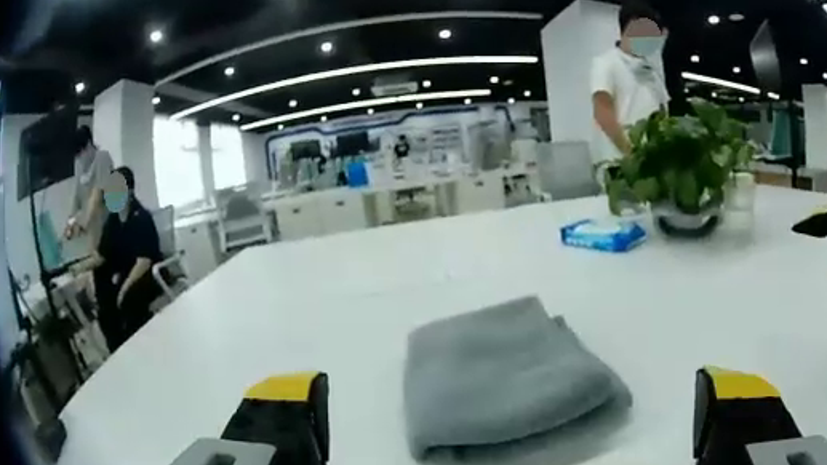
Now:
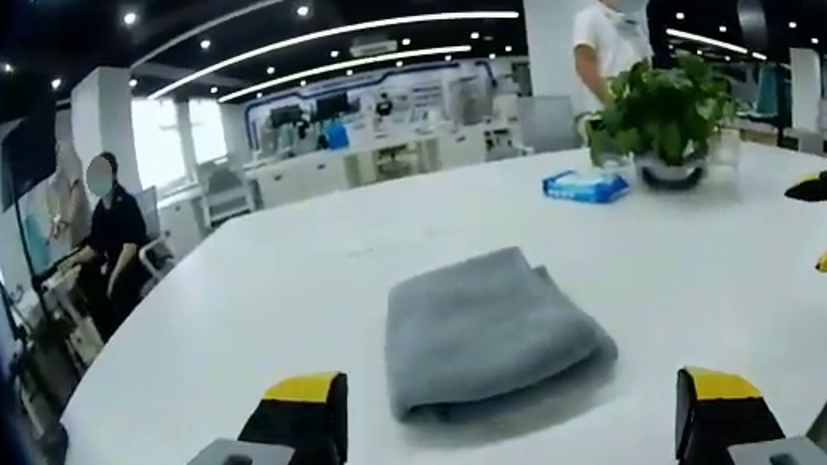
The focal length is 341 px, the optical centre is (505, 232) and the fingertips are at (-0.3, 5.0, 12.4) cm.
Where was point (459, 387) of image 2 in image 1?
[476, 430]
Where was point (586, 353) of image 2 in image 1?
[600, 401]
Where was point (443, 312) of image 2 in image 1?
[461, 357]
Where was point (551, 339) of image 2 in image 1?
[566, 386]
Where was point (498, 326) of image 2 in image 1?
[515, 372]
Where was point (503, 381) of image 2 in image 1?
[519, 425]
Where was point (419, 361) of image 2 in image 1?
[437, 404]
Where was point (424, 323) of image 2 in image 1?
[442, 367]
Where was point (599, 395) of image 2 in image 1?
[613, 441]
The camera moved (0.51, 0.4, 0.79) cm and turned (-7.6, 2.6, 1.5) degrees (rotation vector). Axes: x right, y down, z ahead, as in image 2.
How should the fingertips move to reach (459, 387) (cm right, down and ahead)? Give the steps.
Match in image 1: (476, 430)
Lens distortion: too large to triangulate
Estimated depth ≈ 21.7 cm
Right of the camera ≈ -3.2 cm
Down from the camera ≈ 10.8 cm
Offset = (right, down, depth) - fingertips = (-3.2, 10.8, 21.7) - (-0.3, 5.0, 12.4) = (-2.9, 5.8, 9.3) cm
Would the fingertips close on that exact spot? no
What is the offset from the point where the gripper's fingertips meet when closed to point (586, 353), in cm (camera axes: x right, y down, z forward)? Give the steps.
Match in image 1: (600, 401)
Lens distortion: too large to triangulate
Estimated depth ≈ 23.7 cm
Right of the camera ≈ 6.0 cm
Down from the camera ≈ 9.0 cm
Offset = (right, down, depth) - fingertips = (6.0, 9.0, 23.7) - (-0.3, 5.0, 12.4) = (6.3, 4.0, 11.3) cm
Would the fingertips close on that exact spot? no
